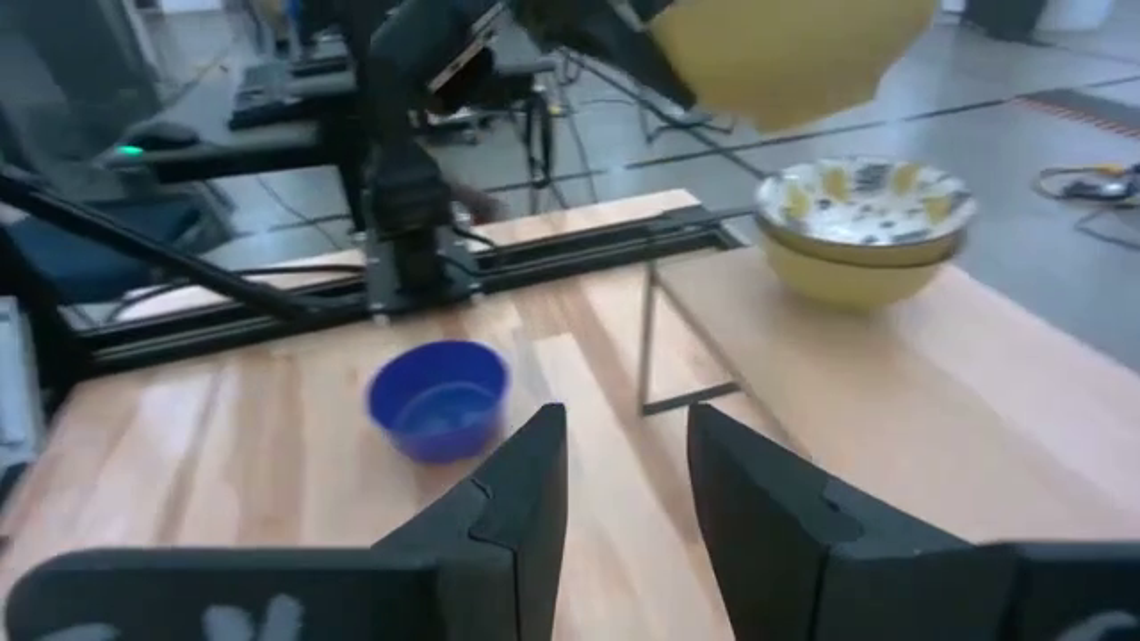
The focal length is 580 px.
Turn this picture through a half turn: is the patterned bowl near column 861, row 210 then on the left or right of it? Left.
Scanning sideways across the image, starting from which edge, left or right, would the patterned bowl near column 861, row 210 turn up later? Left.
